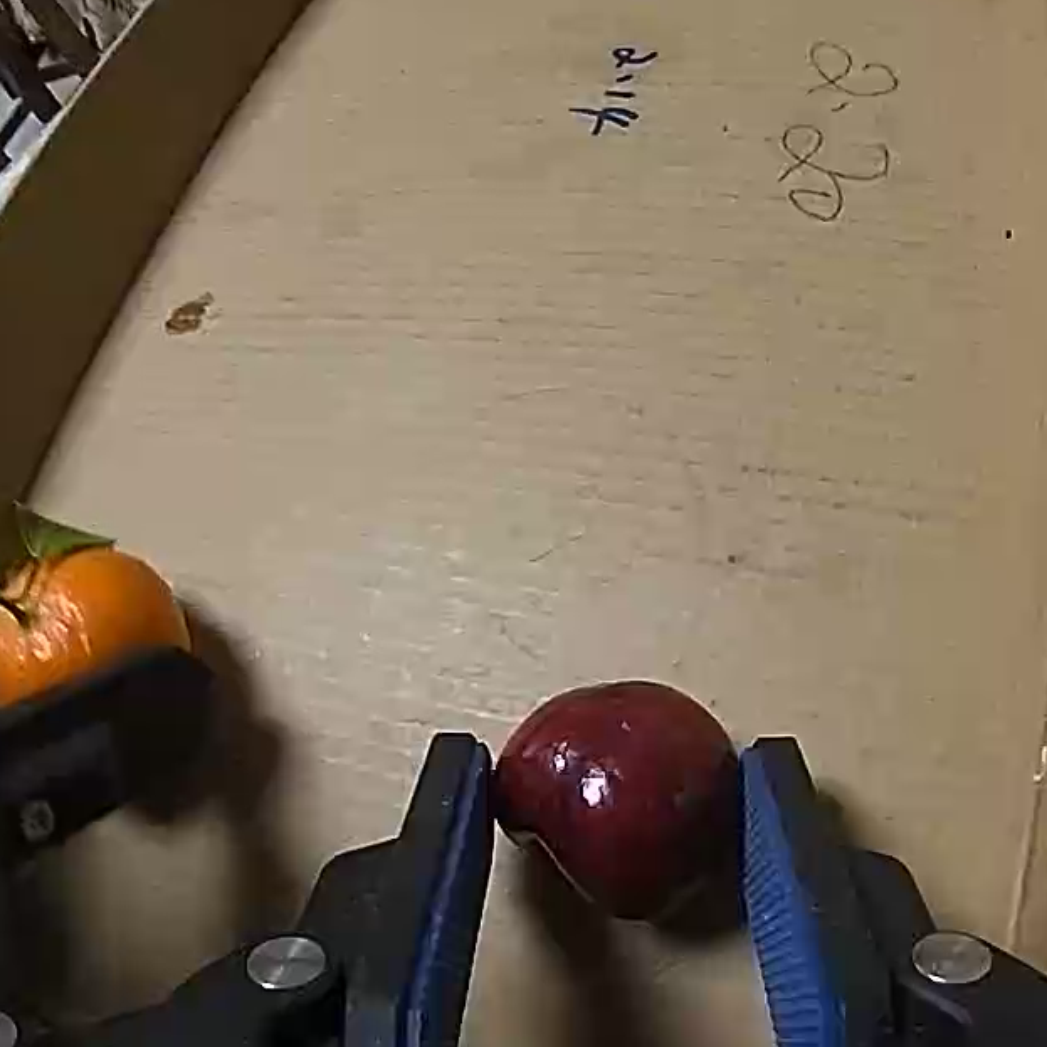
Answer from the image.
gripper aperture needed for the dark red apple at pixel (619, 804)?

about 2.9 cm

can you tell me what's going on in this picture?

a gripper with blue-lined jaws is around a shiny dark red fruit on a pale surface with some handwriting on it, and there's a leafy orange off to the left.

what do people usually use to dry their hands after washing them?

a towel

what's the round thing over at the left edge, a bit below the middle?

an orange with a green leaf

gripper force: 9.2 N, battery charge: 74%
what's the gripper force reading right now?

the gripper force is 9.2 N.

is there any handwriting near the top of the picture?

yes, there are some handwritten marks up there.

